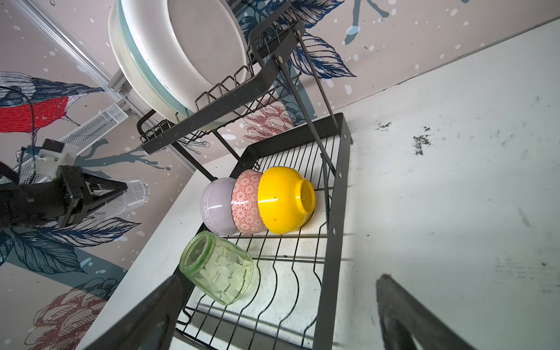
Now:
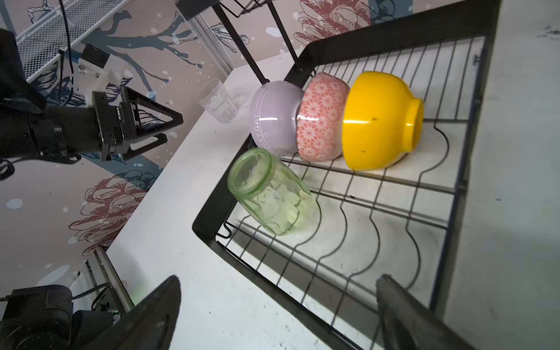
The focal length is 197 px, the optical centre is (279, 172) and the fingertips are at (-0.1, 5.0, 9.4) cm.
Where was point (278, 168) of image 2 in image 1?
[219, 244]
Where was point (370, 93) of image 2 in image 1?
[271, 181]
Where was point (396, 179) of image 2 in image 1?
[306, 235]
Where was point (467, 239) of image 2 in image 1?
[353, 268]
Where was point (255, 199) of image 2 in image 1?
[203, 275]
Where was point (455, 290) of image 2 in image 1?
[349, 309]
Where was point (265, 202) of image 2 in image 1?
[214, 277]
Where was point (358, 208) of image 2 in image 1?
[285, 263]
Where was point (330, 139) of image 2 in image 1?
[256, 215]
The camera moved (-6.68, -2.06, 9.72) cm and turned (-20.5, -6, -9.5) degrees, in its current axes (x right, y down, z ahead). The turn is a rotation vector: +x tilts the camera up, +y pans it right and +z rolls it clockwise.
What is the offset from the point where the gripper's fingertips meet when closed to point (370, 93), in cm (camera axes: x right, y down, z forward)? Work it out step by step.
Same point in image 1: (271, 181)
Lens distortion: small
Corrected for the turn = (271, 181) rotated by (20.5, 6, 9.5) degrees = (297, 109)
Disparity in x = 297 − 370 = -73 px
Pixels from centre = 297 − 279 = 18 px
Depth = (focal length × move right − pixels from centre × move ahead) ÷ disparity = (197 × (-6.68) − 18 × 9.72) ÷ (-73) = (-1315.96 − 174.96) ÷ (-73) = -1490.92 ÷ (-73) = 20.4 cm
Right of the camera ≈ 9.5 cm
Down from the camera ≈ -7.7 cm
From the fingertips = (right, down, depth) − fingertips = (9.5, -7.7, 20.4) − (-0.1, 5.0, 9.4) = (9.6, -12.7, 11.0) cm
If I closed now, would that point be between the fingertips? no
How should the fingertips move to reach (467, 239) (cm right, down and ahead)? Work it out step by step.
Same point in image 1: (353, 268)
Lens distortion: small
Corrected for the turn = (353, 268) rotated by (20.5, 6, 9.5) degrees = (358, 205)
Disparity in x = 358 − 467 = -109 px
Pixels from centre = 358 − 279 = 79 px
Depth = (focal length × move right − pixels from centre × move ahead) ÷ disparity = (197 × (-6.68) − 79 × 9.72) ÷ (-109) = (-1315.96 − 767.88) ÷ (-109) = -2083.84 ÷ (-109) = 19.1 cm
Right of the camera ≈ 18.3 cm
Down from the camera ≈ 6.1 cm
From the fingertips = (right, down, depth) − fingertips = (18.3, 6.1, 19.1) − (-0.1, 5.0, 9.4) = (18.4, 1.1, 9.7) cm
If I closed now, would that point be between the fingertips? no
